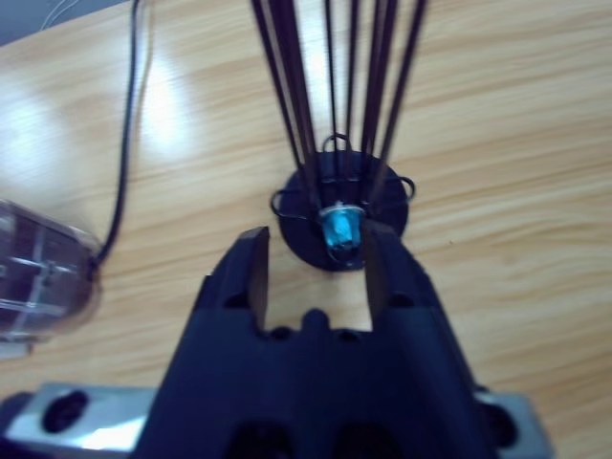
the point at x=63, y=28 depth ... 36cm
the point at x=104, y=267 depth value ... 25cm
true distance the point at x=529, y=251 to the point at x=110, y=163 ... 39cm
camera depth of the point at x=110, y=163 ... 28cm
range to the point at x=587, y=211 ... 23cm
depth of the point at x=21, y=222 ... 19cm
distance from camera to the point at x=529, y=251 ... 22cm
